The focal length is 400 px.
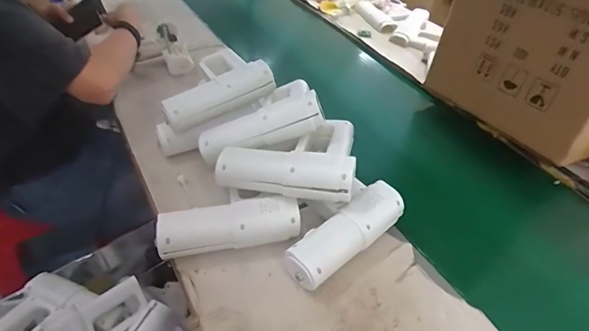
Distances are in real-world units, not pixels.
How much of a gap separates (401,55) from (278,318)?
38.49 inches

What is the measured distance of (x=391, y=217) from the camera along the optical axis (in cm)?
62.8

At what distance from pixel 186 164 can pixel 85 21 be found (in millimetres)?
515

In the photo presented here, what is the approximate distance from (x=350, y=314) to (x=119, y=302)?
0.520 meters

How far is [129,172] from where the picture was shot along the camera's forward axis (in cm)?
95.5

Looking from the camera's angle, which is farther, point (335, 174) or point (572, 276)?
point (572, 276)

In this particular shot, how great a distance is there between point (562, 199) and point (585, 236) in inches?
3.67

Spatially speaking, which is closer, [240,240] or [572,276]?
[240,240]

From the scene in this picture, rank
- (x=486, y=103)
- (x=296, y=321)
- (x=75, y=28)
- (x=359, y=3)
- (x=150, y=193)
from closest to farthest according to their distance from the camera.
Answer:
(x=296, y=321) → (x=150, y=193) → (x=486, y=103) → (x=75, y=28) → (x=359, y=3)

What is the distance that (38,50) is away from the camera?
0.683 metres

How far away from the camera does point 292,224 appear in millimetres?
611

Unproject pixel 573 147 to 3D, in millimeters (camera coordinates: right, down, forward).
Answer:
(521, -33, 750)

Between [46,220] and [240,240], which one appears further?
[46,220]

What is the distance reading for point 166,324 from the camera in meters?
0.819

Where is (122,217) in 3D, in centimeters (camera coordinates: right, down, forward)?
(-44.1, 13.3, 103.0)

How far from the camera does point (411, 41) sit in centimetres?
127.1

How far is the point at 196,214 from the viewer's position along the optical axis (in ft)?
1.959

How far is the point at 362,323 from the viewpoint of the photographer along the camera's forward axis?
54.0cm

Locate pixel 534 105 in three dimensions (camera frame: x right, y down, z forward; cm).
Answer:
(46.5, -11.6, 77.7)

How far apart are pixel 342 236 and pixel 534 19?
559mm

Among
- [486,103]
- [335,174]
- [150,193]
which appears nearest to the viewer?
[335,174]

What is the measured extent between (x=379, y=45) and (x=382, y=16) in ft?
0.466

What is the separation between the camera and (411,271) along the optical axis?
60.0cm
